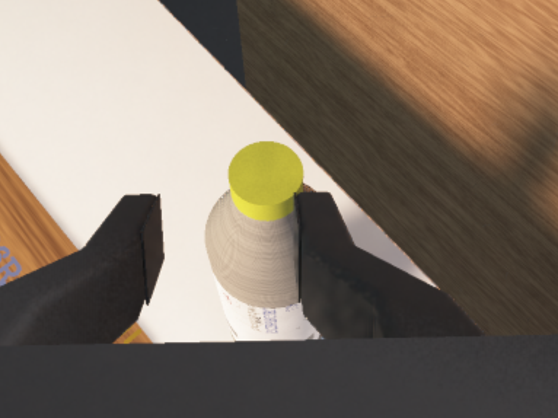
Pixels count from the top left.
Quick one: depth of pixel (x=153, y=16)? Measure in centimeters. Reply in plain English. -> 52.8 cm or so.
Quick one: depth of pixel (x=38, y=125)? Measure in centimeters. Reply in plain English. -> 47.5 cm or so.
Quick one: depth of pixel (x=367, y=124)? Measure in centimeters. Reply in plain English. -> 71.2 cm or so.
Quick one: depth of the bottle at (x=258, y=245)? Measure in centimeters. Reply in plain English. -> 26.1 cm or so.
